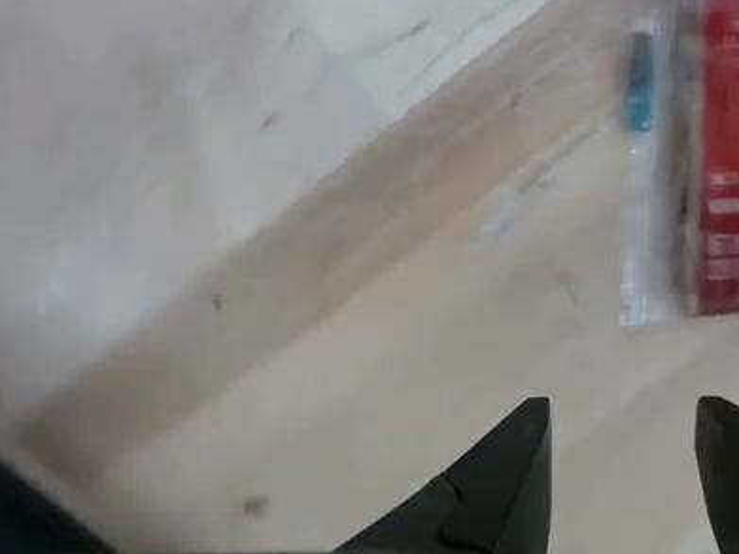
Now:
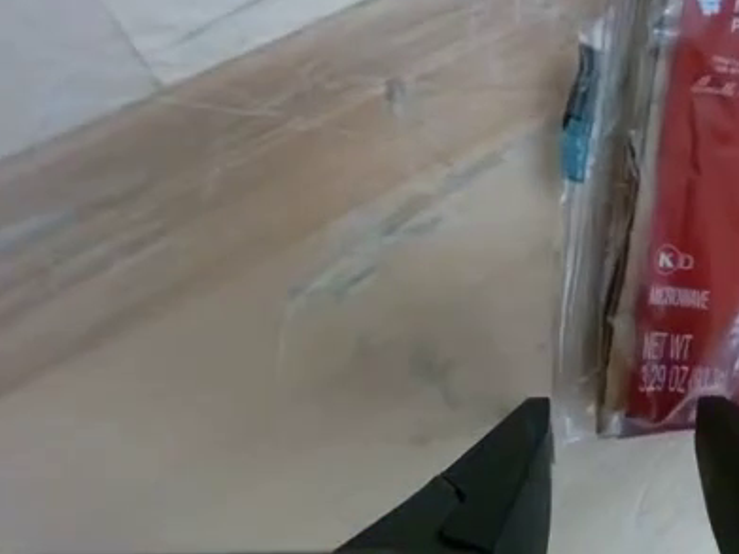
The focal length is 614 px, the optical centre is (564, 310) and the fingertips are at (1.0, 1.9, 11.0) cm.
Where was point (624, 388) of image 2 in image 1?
[696, 279]
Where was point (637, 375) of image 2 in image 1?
[706, 268]
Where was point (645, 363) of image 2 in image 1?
[711, 259]
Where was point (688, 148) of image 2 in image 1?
[722, 92]
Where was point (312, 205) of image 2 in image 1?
[476, 181]
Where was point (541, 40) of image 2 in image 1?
[611, 39]
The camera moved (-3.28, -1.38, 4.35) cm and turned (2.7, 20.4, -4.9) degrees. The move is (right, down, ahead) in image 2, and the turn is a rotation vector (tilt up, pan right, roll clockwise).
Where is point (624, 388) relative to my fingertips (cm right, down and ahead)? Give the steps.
Match in image 1: (696, 279)
Lens distortion: small
Corrected for the turn = (696, 279) rotated by (-2.7, -20.4, 4.9) degrees = (476, 310)
Shift in x = 476 - 624 = -148 px
Pixels from centre = 476 - 564 = -88 px
Depth = (focal length * move right - pixels from centre * move ahead) / shift = (614 * (-3.28) - (-88) * 4.35) / (-148) = (-2013.92 - (-382.8)) / (-148) = -1631.12 / (-148) = 11.0 cm
Right of the camera = (x - centre x) * depth / focal length = (624 - 564) * 11.0 / 614 = 1.1 cm
Down from the camera = (y - centre y) * depth / focal length = (388 - 310) * 11.0 / 614 = 1.4 cm
From the fingertips = (right, down, depth) - fingertips = (1.1, 1.4, 11.0) - (1.0, 1.9, 11.0) = (0.1, -0.5, 0.0) cm
Between the fingers? yes
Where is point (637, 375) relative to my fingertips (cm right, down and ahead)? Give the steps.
Match in image 1: (706, 268)
Lens distortion: small
Corrected for the turn = (706, 268) rotated by (-2.7, -20.4, 4.9) degrees = (486, 300)
Shift in x = 486 - 637 = -151 px
Pixels from centre = 486 - 564 = -78 px
Depth = (focal length * move right - pixels from centre * move ahead) / shift = (614 * (-3.28) - (-78) * 4.35) / (-151) = (-2013.92 - (-339.3)) / (-151) = -1674.62 / (-151) = 11.1 cm
Right of the camera = (x - centre x) * depth / focal length = (637 - 564) * 11.1 / 614 = 1.3 cm
Down from the camera = (y - centre y) * depth / focal length = (375 - 310) * 11.1 / 614 = 1.2 cm
From the fingertips = (right, down, depth) - fingertips = (1.3, 1.2, 11.1) - (1.0, 1.9, 11.0) = (0.3, -0.7, 0.1) cm
Between the fingers? yes
